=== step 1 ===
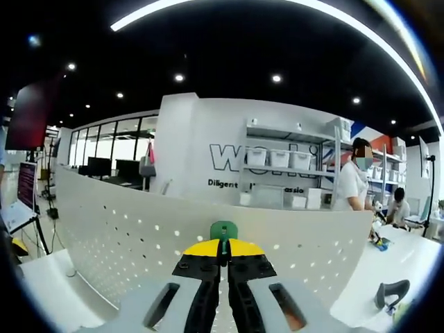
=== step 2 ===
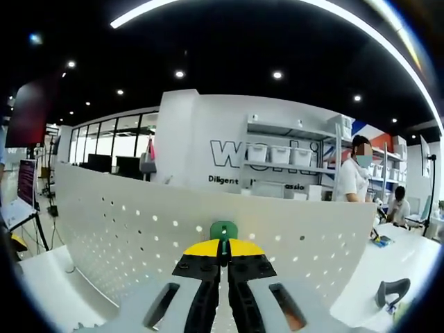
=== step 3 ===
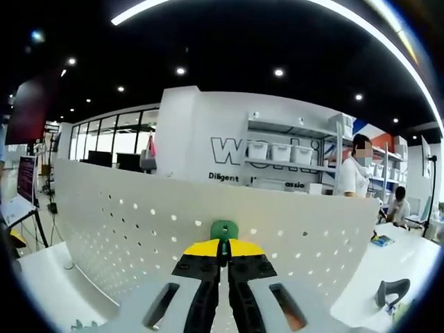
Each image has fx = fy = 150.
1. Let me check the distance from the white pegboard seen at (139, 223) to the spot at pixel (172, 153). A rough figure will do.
The distance is about 2.5 m.
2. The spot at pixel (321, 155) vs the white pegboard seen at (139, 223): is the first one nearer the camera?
no
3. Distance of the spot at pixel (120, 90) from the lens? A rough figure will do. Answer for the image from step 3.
Estimated at 2.2 m.
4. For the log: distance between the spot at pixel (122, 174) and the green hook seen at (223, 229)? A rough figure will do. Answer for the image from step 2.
4.1 m
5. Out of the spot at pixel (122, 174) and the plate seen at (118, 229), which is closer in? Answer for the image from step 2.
The plate seen at (118, 229) sits closer.
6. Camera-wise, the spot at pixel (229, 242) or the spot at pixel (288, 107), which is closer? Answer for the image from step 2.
the spot at pixel (229, 242)
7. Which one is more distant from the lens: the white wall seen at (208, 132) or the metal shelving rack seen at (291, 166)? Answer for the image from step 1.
Farther: the white wall
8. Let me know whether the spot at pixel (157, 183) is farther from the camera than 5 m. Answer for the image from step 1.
no
